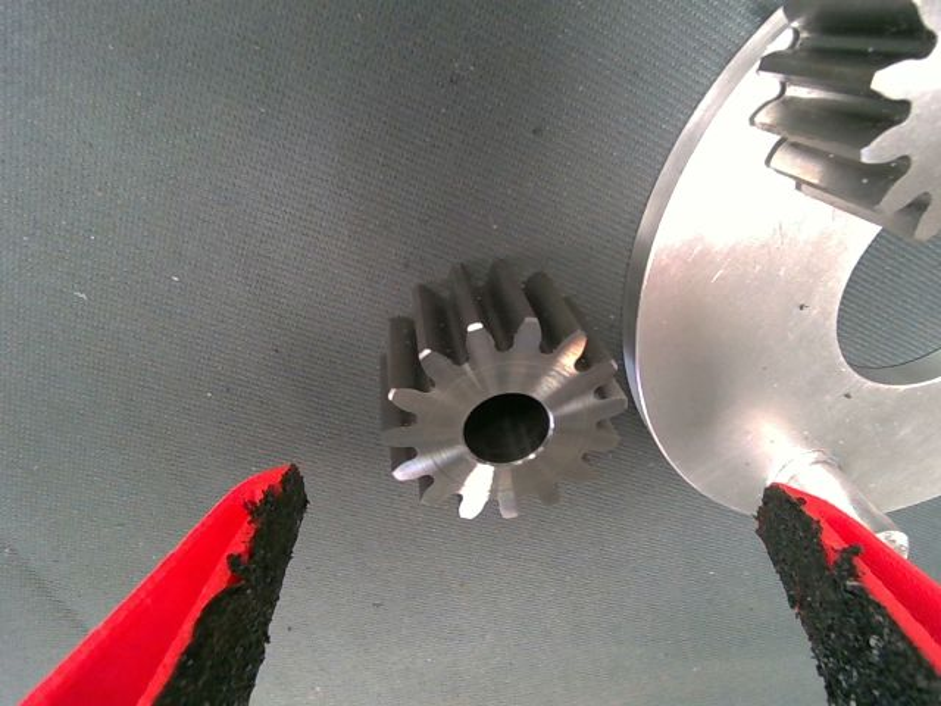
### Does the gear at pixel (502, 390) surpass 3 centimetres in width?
Yes

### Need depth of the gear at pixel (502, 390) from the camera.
3.7 inches

